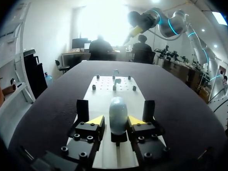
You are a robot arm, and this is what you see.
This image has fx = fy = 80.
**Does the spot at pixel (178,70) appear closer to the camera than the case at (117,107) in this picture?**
Nope

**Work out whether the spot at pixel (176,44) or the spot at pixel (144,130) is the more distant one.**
Looks like the spot at pixel (176,44).

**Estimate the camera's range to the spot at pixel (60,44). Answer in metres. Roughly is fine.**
Maybe 1.8 metres.

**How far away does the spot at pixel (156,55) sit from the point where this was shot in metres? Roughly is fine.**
Somewhere near 2.5 metres.

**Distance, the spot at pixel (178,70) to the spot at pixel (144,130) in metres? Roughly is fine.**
Straight line: 1.9 metres.

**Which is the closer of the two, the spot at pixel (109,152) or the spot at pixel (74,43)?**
The spot at pixel (109,152), by the look of it.

